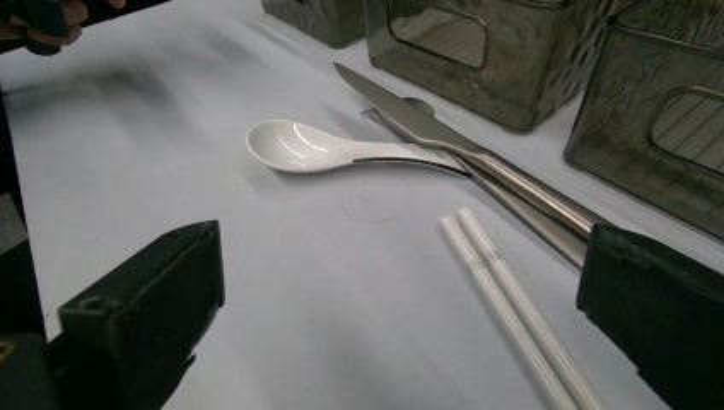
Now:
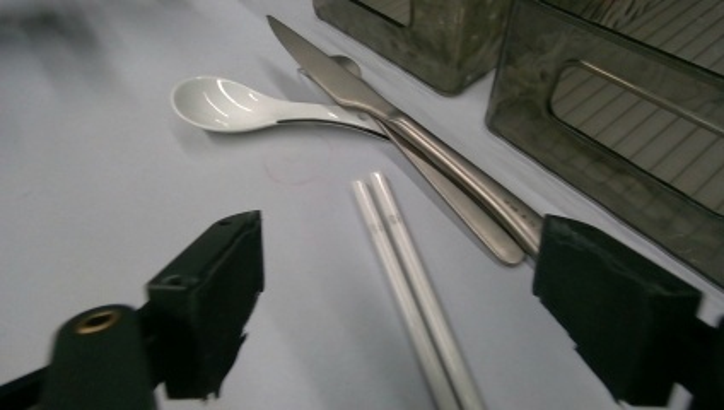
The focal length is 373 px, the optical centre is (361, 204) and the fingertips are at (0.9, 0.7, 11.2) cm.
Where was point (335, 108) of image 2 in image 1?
[412, 147]
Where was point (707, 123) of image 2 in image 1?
out of view
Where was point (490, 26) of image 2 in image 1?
[565, 63]
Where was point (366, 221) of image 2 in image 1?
[462, 258]
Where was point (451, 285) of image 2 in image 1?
[570, 323]
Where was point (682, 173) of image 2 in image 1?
out of view
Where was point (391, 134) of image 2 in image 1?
[474, 170]
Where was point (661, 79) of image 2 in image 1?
out of view
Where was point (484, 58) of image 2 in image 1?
[555, 95]
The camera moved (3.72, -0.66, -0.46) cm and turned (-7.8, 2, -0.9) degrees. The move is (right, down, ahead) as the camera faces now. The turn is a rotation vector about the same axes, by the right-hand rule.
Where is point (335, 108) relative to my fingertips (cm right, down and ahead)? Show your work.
In image 1: (412, 147)
Lens distortion: small
With the camera's turn undone = (412, 147) rotated by (7.8, -2, 0.9) degrees = (401, 95)
Disparity in x = 401 - 335 = 66 px
Pixels from centre = 401 - 361 = 40 px
Depth = (focal length * move right - pixels from centre * move ahead) / disparity = (373 * 3.72 - 40 * (-0.46)) / 66 = (1387.56 - (-18.4)) / 66 = 1405.96 / 66 = 21.3 cm
Right of the camera = (x - centre x) * depth / focal length = (335 - 361) * 21.3 / 373 = -1.5 cm
Down from the camera = (y - centre y) * depth / focal length = (108 - 204) * 21.3 / 373 = -5.5 cm
Offset = (right, down, depth) - fingertips = (-1.5, -5.5, 21.3) - (0.9, 0.7, 11.2) = (-2.4, -6.2, 10.1) cm
Is that point where the fingertips would close? no
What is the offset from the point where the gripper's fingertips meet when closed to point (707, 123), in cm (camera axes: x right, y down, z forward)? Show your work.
In image 1: out of view, so can't triangulate
Depth: about 11.9 cm
Right of the camera: about 11.2 cm
Down from the camera: about -2.6 cm
Offset = (right, down, depth) - fingertips = (11.2, -2.6, 11.9) - (0.9, 0.7, 11.2) = (10.3, -3.3, 0.7) cm
Is that point where the fingertips would close? no
